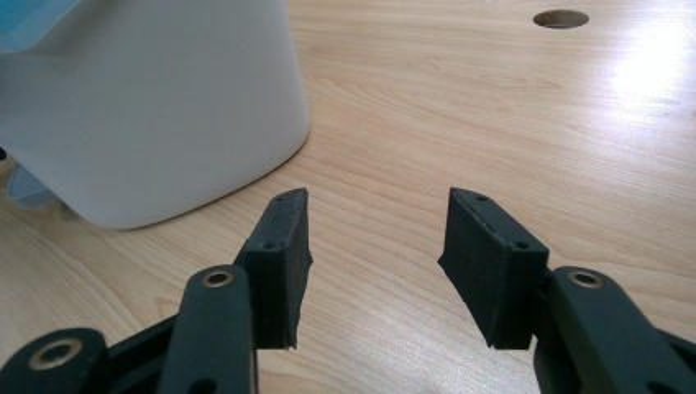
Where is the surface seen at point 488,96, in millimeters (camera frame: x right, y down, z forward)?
(111, -79, 280)

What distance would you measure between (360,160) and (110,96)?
0.487 feet

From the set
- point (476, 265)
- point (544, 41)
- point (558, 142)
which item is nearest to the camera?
point (476, 265)

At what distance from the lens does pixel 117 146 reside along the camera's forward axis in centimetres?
19.2

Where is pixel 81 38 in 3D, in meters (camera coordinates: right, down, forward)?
(-0.115, -0.068, 0.153)

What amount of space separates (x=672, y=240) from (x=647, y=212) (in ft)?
0.06

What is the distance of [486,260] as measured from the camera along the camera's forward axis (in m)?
0.08

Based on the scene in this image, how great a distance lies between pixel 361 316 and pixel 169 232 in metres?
0.14

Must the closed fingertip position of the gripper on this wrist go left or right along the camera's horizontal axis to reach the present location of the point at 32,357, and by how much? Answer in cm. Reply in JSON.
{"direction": "left", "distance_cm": 5.4}

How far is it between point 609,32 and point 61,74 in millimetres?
412

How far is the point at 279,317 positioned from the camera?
7.4 centimetres

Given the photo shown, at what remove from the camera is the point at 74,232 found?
0.24 m

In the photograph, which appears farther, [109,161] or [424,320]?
[109,161]

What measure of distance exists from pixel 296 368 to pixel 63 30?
0.568 feet

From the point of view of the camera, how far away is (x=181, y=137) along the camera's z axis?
0.20 metres

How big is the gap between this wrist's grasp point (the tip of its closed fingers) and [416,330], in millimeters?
76

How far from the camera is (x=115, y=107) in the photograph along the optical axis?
0.586ft

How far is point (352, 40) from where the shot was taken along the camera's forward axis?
1.315 ft

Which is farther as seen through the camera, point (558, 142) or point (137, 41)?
point (558, 142)

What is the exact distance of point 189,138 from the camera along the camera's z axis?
0.679 ft

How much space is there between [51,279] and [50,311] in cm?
2.5

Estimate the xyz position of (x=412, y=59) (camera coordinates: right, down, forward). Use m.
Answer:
(0.063, -0.132, 0.344)

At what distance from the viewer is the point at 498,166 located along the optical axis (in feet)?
0.74

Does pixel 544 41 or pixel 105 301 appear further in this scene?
pixel 544 41

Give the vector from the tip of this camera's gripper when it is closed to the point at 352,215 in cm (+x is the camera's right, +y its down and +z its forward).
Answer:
(-0.6, 0.5, 10.2)

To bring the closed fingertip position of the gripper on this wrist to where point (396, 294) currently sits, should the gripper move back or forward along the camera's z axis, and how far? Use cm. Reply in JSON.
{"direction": "forward", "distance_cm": 6.2}

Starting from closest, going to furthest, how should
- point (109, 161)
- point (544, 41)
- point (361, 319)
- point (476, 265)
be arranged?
point (476, 265), point (361, 319), point (109, 161), point (544, 41)
